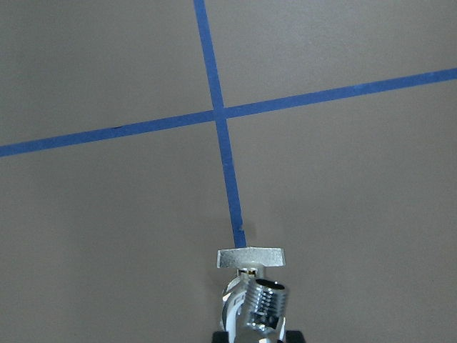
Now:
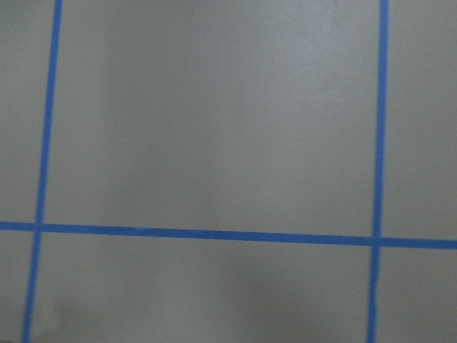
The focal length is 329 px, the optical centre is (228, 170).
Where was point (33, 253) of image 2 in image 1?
[219, 148]
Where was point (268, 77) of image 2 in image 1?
out of view
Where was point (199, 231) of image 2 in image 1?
[432, 74]
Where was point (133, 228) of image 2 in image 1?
[345, 88]
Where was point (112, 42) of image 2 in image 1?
out of view
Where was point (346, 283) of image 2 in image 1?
out of view
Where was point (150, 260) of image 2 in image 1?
[378, 123]
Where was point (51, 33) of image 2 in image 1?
out of view
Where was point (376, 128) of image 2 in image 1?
out of view
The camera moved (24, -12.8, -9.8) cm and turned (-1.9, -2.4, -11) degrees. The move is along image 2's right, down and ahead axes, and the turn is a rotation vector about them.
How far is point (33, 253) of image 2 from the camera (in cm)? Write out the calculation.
Same point in image 1: (219, 148)
Lens distortion: small
Without the rotation = (219, 148) rotated by (1.9, 2.4, 11) degrees = (238, 137)
Disparity in x = 238 − 33 = 205 px
Pixels from centre = 238 − 228 = 10 px
Depth = (focal length × move right − pixels from centre × move ahead) ÷ disparity = (329 × 24 − 10 × (-9.8)) ÷ 205 = (7896 − (-98)) ÷ 205 = 7994 ÷ 205 = 39.0 cm
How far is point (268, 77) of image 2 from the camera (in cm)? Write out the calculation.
Same point in image 1: out of view, so can't triangulate
Depth ≈ 38.8 cm
